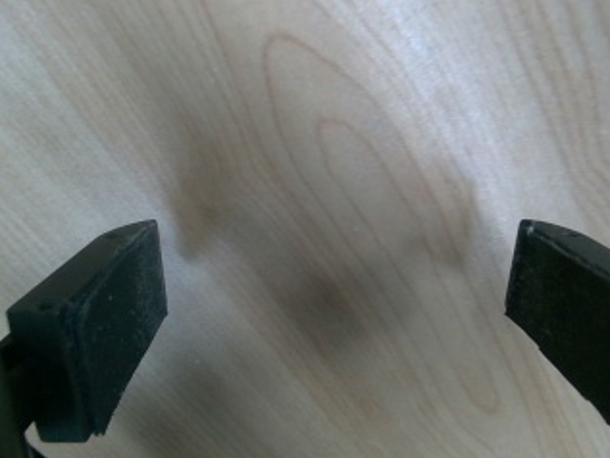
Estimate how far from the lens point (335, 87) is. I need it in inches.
The camera is 3.8 in from point (335, 87).
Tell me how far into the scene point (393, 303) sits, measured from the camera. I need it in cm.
I'd say 11.4 cm.
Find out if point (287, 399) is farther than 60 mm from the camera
Yes
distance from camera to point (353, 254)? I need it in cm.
I'd estimate 10.9 cm.
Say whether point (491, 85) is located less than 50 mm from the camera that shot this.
No
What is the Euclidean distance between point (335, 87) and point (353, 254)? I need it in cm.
Straight line: 4.2 cm.
